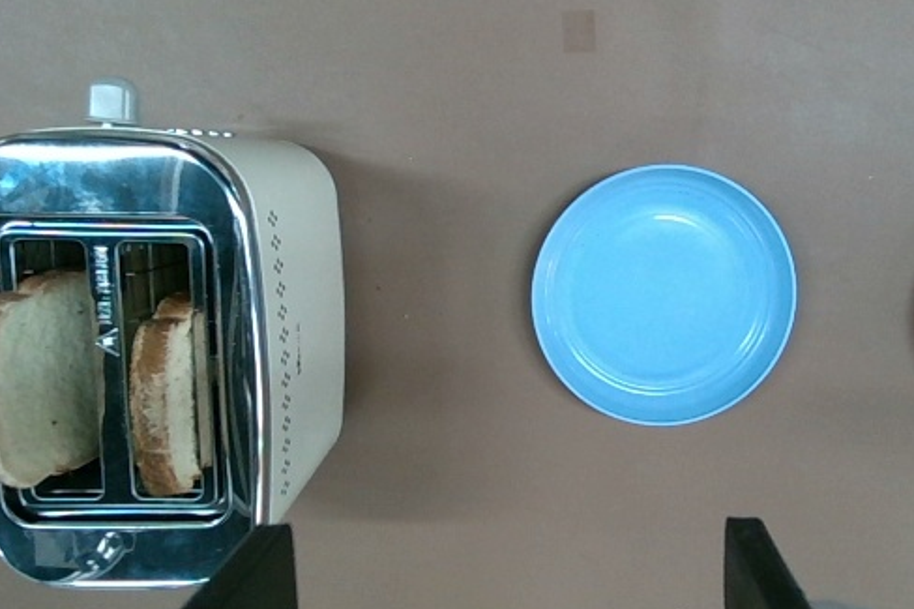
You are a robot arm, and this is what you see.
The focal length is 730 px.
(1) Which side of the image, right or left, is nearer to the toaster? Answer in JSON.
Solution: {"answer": "left"}
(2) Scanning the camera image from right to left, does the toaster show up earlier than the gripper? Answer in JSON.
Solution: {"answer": "no"}
